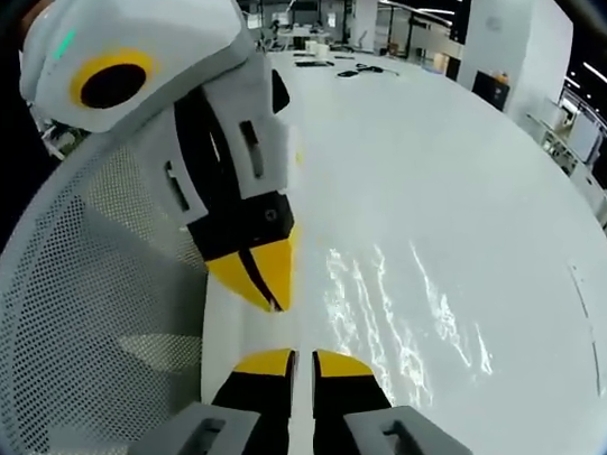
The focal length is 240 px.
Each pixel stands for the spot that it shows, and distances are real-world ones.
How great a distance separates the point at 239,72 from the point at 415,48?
20.927 ft

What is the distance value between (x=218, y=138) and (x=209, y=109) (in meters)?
0.015

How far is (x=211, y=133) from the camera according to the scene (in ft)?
0.326

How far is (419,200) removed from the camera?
29.4 cm

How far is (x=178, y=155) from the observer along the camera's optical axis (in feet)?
0.321

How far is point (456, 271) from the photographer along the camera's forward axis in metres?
0.223

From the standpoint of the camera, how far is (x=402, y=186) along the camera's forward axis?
31.0 cm

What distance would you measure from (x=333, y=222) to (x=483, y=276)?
195 mm

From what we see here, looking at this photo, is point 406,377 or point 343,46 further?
point 343,46

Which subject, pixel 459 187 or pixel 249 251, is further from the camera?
pixel 459 187

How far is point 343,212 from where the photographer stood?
272 millimetres

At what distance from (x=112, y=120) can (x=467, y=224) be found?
0.368m

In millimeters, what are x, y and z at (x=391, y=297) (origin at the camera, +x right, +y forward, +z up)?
(82, 205, -65)

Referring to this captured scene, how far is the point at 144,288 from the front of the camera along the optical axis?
165mm

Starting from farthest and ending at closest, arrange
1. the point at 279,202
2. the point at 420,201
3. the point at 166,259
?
the point at 420,201 → the point at 166,259 → the point at 279,202

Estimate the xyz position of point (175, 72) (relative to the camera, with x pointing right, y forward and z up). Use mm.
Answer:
(-45, 62, 56)

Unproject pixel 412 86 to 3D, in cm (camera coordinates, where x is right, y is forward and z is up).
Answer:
(41.7, 72.3, 54.5)

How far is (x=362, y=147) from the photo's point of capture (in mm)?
372

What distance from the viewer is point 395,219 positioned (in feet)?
0.882

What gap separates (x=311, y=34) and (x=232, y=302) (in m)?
4.874

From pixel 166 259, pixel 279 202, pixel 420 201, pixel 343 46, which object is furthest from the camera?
pixel 343 46

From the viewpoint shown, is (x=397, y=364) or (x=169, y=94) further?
(x=397, y=364)

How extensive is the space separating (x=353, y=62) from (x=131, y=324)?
1.271 meters
